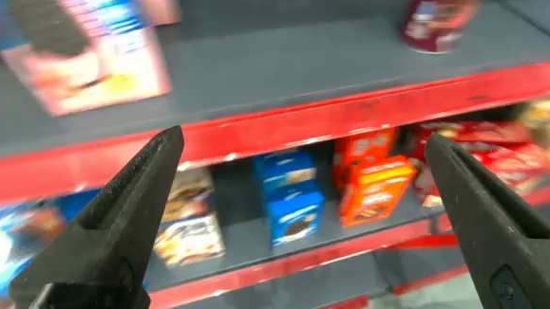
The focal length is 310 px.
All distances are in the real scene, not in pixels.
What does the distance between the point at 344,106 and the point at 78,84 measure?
225mm

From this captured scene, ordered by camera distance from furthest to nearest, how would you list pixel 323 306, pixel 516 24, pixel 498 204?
pixel 323 306, pixel 516 24, pixel 498 204

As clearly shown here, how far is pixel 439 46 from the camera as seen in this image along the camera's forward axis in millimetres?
325

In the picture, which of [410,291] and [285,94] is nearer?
[285,94]

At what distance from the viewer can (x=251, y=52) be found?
32.8 centimetres

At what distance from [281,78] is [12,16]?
0.663 feet

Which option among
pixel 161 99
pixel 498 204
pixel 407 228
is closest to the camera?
pixel 498 204

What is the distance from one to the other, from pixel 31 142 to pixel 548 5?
604 mm

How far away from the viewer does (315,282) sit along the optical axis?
93.4 cm

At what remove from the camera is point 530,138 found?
68.0 centimetres

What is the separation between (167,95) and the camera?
0.283 meters

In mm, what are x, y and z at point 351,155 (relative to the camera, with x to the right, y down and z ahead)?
(154, 2, 626)

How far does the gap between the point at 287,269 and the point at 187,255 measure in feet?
0.642

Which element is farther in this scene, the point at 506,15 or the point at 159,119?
the point at 506,15

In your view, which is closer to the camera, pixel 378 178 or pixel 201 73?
pixel 201 73

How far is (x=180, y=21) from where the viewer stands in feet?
1.194

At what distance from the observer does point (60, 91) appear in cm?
25.3

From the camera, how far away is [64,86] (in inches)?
9.86

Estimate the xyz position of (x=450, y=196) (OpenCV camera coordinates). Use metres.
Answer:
(0.058, 0.014, 0.103)

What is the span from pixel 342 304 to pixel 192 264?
0.547 metres

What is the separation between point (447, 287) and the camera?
3.349 ft

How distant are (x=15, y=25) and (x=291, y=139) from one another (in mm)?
218

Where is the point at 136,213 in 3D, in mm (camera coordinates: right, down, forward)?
(-38, 16, 86)
